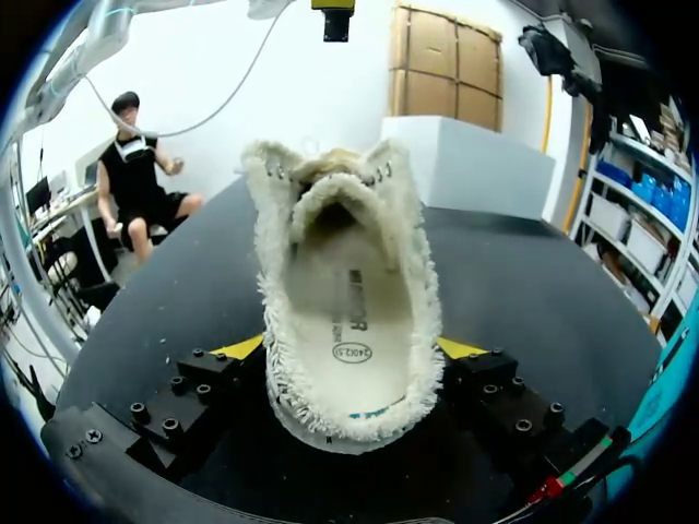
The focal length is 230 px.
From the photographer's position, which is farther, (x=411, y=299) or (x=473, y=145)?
(x=473, y=145)

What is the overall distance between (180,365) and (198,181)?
179.9cm

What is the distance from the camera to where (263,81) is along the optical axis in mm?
1090

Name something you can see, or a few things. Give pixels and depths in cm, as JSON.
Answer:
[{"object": "insole", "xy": [350, 329], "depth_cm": 10.8}, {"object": "tongue", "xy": [330, 186], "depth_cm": 11.3}]

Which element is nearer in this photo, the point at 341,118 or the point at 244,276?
the point at 244,276

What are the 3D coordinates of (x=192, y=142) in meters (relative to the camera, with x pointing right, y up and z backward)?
(-1.126, 0.843, -1.226)

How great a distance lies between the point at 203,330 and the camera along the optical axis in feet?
0.40

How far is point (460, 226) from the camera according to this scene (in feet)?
0.93

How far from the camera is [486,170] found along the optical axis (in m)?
0.31

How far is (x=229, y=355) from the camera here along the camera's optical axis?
0.262 ft

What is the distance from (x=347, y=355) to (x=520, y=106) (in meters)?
1.81

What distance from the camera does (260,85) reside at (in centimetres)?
110.4

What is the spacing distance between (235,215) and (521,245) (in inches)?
15.41

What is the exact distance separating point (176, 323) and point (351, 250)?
132 mm

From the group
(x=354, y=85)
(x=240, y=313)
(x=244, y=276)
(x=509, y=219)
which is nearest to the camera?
(x=240, y=313)

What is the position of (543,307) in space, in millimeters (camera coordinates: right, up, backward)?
(177, -44, -152)

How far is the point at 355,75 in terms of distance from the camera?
1.12m

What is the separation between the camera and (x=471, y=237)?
260mm
